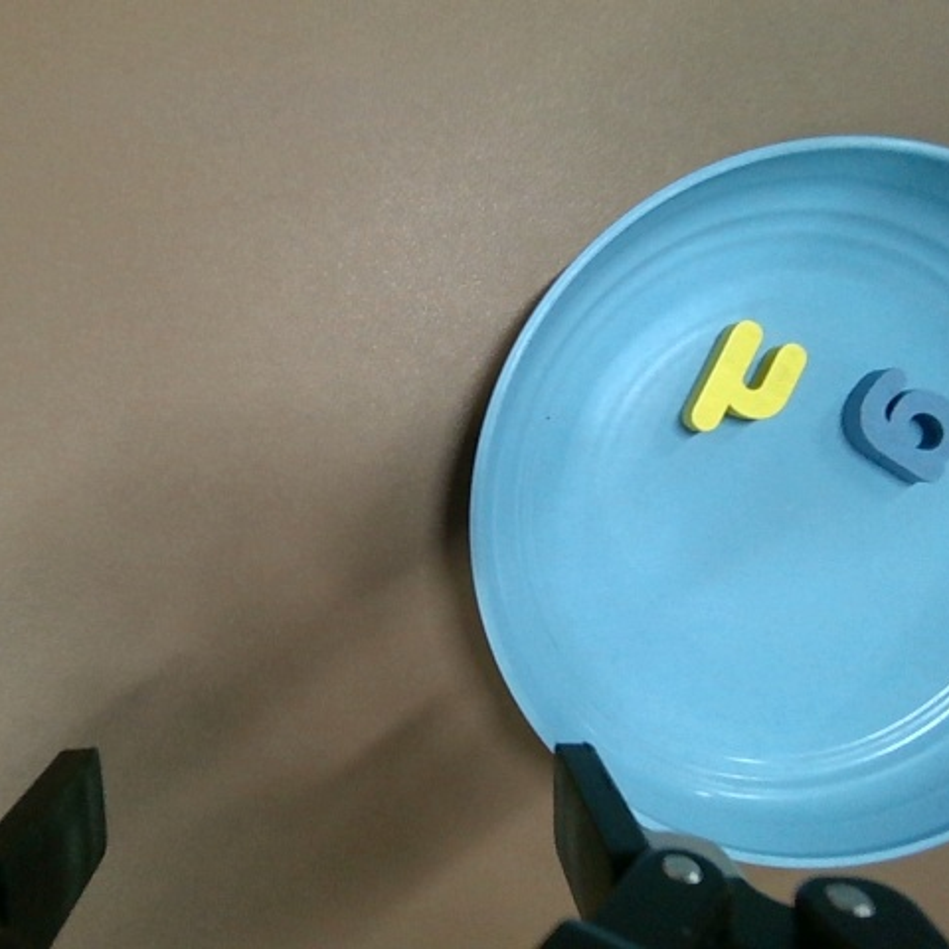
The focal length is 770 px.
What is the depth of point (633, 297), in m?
0.211
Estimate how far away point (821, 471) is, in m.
0.222
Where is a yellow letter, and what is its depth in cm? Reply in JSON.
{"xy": [736, 380], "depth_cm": 21.1}
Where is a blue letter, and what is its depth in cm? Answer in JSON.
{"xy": [900, 426], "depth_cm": 21.5}
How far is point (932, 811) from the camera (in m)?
0.215
